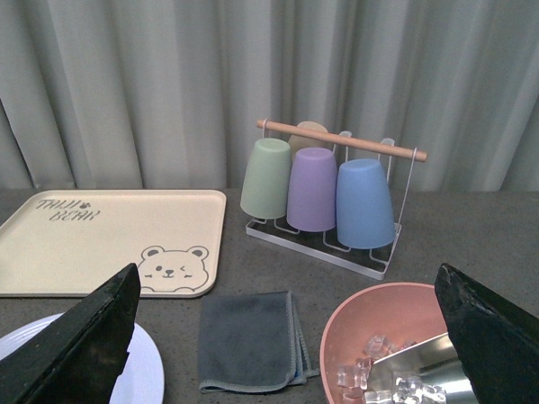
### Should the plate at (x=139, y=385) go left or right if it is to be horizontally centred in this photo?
right

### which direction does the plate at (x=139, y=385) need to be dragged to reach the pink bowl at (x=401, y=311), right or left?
right

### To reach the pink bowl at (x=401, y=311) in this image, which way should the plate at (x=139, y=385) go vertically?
up

